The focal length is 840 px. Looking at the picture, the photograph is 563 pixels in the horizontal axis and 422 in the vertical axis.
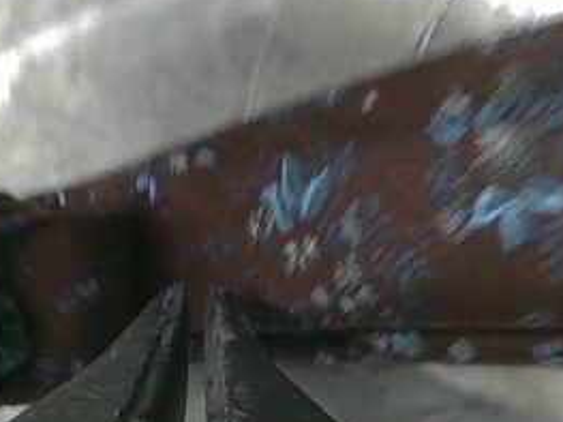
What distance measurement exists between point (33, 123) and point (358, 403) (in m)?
0.111

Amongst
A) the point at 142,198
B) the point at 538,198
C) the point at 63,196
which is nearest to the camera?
the point at 538,198

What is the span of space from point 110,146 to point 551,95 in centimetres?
10.2

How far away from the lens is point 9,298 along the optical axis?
14.9cm

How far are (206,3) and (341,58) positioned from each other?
0.037 meters

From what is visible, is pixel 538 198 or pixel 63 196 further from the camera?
pixel 63 196

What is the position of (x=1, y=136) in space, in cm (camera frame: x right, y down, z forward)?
(-7.4, -2.0, 21.6)

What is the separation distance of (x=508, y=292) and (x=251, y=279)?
4.8 centimetres

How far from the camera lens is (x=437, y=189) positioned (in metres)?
0.134

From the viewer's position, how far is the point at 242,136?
0.161 m

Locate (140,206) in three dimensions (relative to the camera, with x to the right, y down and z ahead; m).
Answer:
(-0.030, -0.001, 0.175)

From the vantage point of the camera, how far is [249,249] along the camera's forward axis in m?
0.156

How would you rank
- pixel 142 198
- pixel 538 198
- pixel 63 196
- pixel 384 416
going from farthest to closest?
pixel 63 196, pixel 142 198, pixel 384 416, pixel 538 198

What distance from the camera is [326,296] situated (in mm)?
145

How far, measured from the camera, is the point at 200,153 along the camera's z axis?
16.7cm

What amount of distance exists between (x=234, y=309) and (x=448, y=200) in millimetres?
40

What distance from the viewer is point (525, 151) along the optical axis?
12.6 centimetres

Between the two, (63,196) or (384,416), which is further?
(63,196)

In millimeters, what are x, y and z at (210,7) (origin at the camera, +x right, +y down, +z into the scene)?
(-15, -42, 172)

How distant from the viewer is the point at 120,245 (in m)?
0.166

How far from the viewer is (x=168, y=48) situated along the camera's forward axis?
0.180 metres

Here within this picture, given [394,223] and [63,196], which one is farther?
[63,196]
